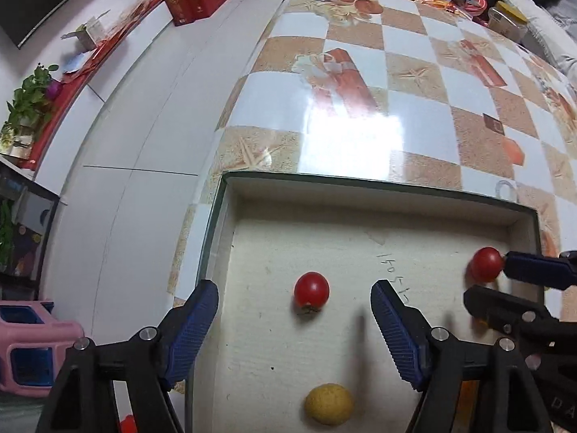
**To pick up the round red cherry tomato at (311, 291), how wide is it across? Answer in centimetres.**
Looks like 1.9 centimetres.

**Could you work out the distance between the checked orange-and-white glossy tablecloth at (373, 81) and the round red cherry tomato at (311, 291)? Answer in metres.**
Roughly 0.184 metres in a straight line.

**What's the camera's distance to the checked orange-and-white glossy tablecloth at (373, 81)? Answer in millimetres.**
Around 194 millimetres.

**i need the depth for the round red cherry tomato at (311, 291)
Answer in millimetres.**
125 millimetres.

